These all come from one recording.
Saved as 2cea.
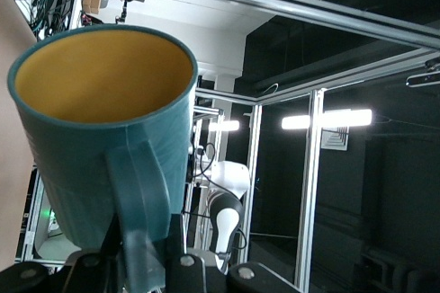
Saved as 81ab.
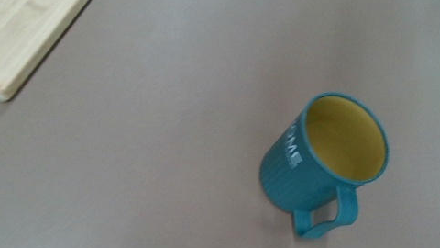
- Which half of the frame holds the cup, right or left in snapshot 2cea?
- left
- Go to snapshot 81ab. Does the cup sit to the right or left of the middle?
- right
